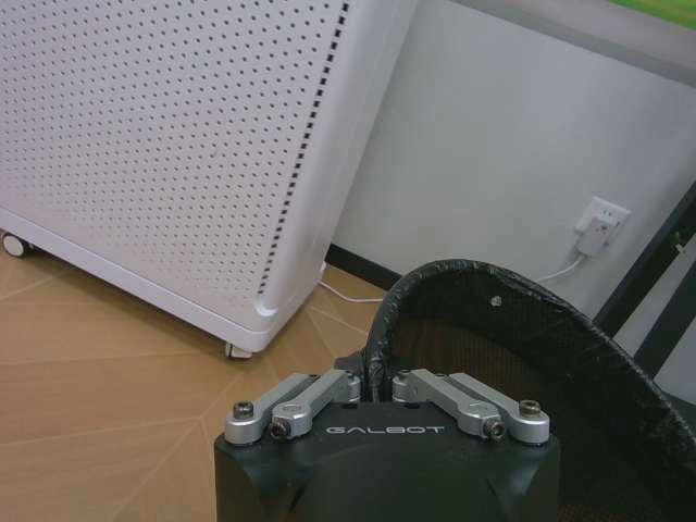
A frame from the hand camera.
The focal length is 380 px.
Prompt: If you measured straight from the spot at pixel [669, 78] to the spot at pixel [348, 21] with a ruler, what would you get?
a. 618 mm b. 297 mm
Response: a. 618 mm

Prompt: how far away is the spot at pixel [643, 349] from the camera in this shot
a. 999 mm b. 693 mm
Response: b. 693 mm

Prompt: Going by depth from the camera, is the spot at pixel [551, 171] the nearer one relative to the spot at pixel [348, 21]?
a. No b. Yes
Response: a. No

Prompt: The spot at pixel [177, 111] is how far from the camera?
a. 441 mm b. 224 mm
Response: a. 441 mm

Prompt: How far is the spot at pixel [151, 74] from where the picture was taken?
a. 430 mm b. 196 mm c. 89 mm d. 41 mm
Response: a. 430 mm

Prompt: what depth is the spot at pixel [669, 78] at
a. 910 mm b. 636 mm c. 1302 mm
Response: b. 636 mm

